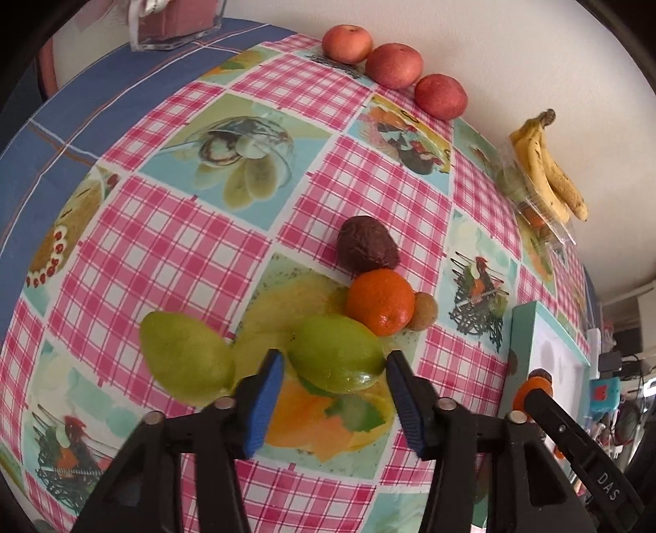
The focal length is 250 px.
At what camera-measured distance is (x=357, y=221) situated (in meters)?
0.144

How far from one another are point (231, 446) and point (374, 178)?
0.202 meters

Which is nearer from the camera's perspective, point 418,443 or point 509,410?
point 418,443

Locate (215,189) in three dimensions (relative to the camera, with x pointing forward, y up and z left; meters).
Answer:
(0.145, 0.066, 0.078)

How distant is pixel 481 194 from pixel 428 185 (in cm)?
9.2

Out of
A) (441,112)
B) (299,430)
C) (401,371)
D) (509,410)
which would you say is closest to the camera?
(401,371)

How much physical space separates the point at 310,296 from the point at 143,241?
0.112 m

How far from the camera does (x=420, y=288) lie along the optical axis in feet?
0.592

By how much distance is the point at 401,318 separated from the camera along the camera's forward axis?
0.436 ft

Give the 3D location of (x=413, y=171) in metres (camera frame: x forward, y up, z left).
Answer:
(0.211, 0.111, -0.077)

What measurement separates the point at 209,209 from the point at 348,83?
23.3cm

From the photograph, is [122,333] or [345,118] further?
[345,118]

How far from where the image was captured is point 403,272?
17.9 cm

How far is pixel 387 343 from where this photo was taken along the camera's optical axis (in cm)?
16.0

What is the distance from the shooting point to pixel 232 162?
0.154 m

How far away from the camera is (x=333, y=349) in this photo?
0.374 feet

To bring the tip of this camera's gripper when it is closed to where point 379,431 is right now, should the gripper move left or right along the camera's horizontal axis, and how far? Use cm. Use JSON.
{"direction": "right", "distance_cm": 3.1}

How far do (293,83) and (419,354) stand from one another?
0.281m

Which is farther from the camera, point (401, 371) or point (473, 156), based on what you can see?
point (473, 156)

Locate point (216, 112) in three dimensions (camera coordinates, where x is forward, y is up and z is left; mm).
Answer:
(160, 152, 100)

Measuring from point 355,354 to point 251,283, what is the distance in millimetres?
71

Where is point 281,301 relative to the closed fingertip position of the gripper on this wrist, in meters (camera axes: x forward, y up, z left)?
(0.012, 0.027, 0.029)

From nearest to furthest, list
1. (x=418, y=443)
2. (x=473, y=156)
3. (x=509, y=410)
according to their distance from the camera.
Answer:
(x=418, y=443) < (x=509, y=410) < (x=473, y=156)

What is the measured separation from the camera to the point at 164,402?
0.104 metres

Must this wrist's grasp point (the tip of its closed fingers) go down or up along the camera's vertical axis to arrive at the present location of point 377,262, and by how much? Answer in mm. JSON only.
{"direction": "up", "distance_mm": 50}

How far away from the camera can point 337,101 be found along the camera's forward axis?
205 millimetres

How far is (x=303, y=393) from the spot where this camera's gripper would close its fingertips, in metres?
0.030
